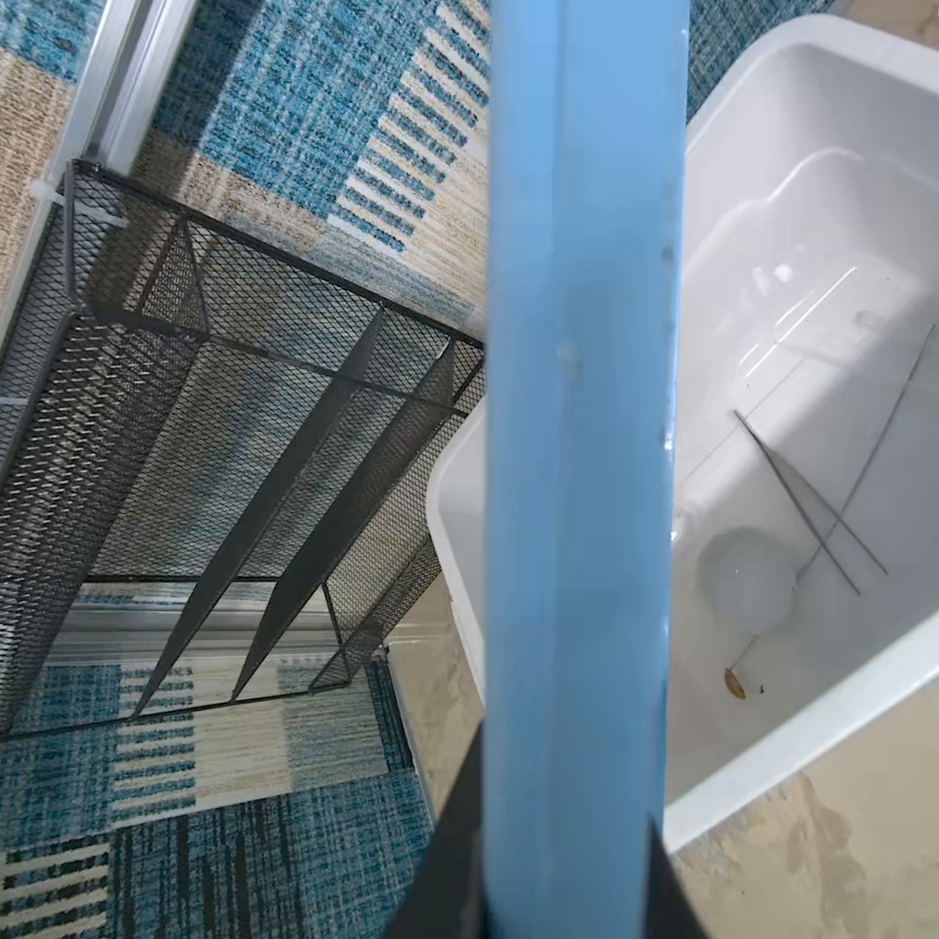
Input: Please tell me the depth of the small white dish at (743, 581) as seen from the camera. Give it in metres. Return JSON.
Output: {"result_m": 0.358}
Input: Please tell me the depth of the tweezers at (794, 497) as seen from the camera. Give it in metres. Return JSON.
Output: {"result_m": 0.367}
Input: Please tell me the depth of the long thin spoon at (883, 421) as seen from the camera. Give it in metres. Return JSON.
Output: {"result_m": 0.343}
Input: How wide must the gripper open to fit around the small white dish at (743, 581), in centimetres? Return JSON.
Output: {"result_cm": 6.3}
